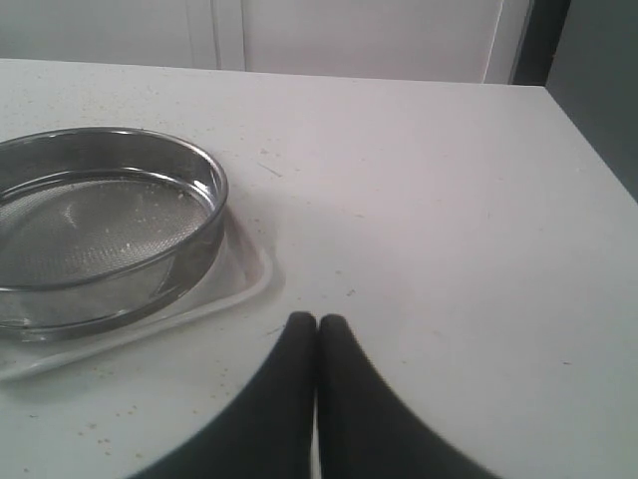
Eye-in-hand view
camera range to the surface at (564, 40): 1.015 m
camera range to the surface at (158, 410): 0.287 m
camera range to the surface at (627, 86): 0.783 m
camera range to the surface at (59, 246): 0.388 m
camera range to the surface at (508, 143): 0.566 m
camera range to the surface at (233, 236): 0.419 m
